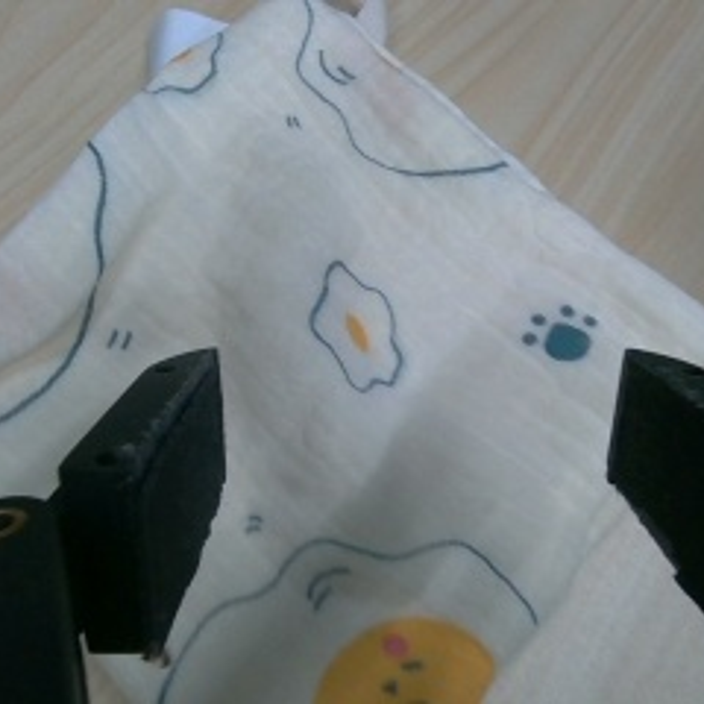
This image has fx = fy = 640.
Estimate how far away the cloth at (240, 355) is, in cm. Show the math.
Real span ≈ 14.8 cm
Edges: (47, 197), (550, 611)
Apparent span = sqrt((550 - 47)^2 + (611 - 197)^2) = 651 px
Distance = focal length * real span / apparent span = 640 * 14.8 / 651 = 14.5 cm
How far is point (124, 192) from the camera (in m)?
0.152
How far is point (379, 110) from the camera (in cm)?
16.6
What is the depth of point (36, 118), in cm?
17.2
